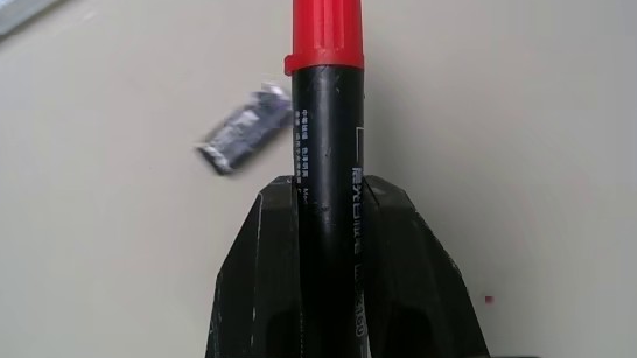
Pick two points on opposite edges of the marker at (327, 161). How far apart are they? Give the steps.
Actual size ≈ 1.6 cm
Edge pixels: (294, 161), (361, 161)
Apparent size = 361 - 294 = 67 px
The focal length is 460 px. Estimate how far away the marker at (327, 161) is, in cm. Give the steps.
Distance = focal length * actual size / apparent size = 460 * 1.6 / 67 = 11.0 cm
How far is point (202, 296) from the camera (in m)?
0.196
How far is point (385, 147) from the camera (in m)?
0.207
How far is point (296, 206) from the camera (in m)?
0.103
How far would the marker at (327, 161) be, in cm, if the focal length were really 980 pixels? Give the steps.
Distance = focal length * actual size / apparent size = 980 * 1.6 / 67 = 23.4 cm
